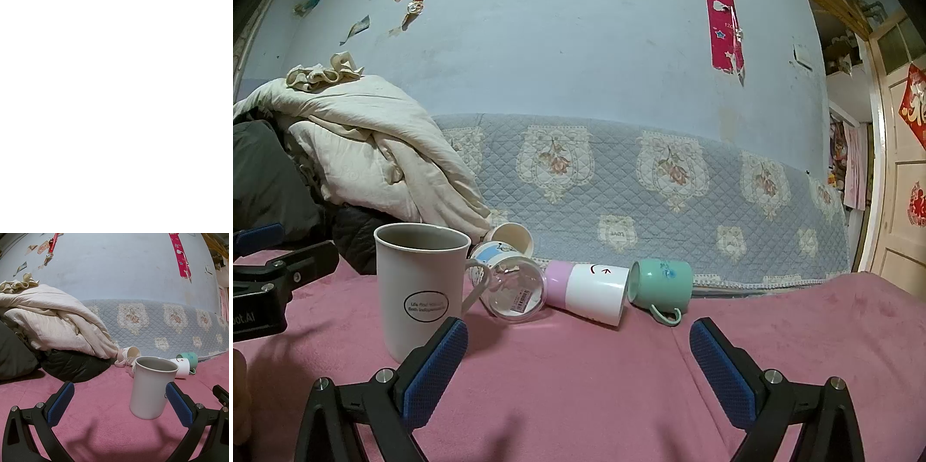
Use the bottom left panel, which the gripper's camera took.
Estimate depth: the white mug near (152, 388). Answer in a sentence. Answer: I'd estimate 15.4 centimetres.
Judging from the image, how far is the pink blanket near (102, 418) from the white mug near (152, 388)? Answer in a sentence. Answer: I get 11.0 centimetres.
what depth is pixel (98, 439) at
Tell me briefly. Answer: Approximately 12.2 centimetres.
Which of the pink blanket near (102, 418) or pixel (201, 293) is the shorter distance from the camera? Answer in a sentence. Answer: It's the pink blanket near (102, 418).
Would you say pixel (150, 260) or pixel (34, 304) is farther from the camera? Answer in a sentence. Answer: Pixel (150, 260) is more distant.
100 centimetres: is pixel (163, 297) farther than that from the camera? Answer: No
Could you estimate how far pixel (190, 354) is from the camera? Answer in a sentence. Answer: I'd estimate 41.1 centimetres.
